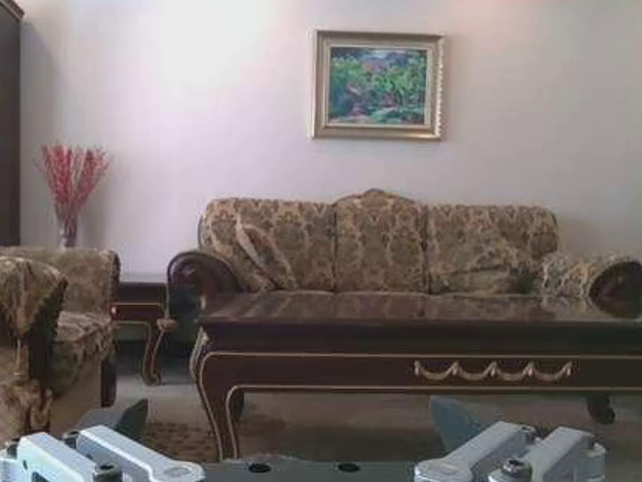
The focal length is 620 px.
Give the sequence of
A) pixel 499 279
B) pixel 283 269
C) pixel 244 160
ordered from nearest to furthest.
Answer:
pixel 283 269 < pixel 499 279 < pixel 244 160

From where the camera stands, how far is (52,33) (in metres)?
3.399

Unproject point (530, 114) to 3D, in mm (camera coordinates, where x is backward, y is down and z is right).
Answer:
(-3769, -738, 1220)

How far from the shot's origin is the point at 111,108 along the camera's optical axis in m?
3.445

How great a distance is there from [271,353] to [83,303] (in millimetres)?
834

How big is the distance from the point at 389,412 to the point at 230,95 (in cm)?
202.1

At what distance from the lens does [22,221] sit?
3373 mm

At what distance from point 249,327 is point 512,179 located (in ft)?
8.514

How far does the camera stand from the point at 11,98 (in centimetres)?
322.8

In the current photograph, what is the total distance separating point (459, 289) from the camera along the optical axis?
322.5cm

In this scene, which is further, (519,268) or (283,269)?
(519,268)

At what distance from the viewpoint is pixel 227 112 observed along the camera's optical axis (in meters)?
3.535

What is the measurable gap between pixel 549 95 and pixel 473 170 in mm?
630

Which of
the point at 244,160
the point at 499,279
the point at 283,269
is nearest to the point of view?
the point at 283,269

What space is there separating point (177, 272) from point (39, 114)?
1.504 meters

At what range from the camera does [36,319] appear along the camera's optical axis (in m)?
1.303

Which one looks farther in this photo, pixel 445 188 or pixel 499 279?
pixel 445 188

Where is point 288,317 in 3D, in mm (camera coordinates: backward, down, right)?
(-1606, 204, -89)

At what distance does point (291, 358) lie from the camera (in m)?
1.619

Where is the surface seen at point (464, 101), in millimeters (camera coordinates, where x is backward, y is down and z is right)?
(-3719, -807, 824)

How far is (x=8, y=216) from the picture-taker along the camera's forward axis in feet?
10.496

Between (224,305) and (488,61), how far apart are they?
2.564 metres
